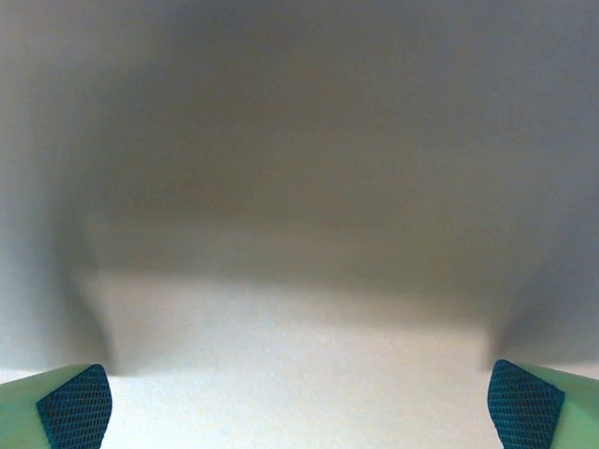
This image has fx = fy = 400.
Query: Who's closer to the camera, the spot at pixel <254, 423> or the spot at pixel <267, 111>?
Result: The spot at pixel <267, 111>
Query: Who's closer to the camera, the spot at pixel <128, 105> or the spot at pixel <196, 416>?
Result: The spot at pixel <128, 105>
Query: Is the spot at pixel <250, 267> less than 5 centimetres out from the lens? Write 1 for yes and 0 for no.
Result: 0
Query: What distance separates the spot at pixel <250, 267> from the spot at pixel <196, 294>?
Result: 1.4 centimetres
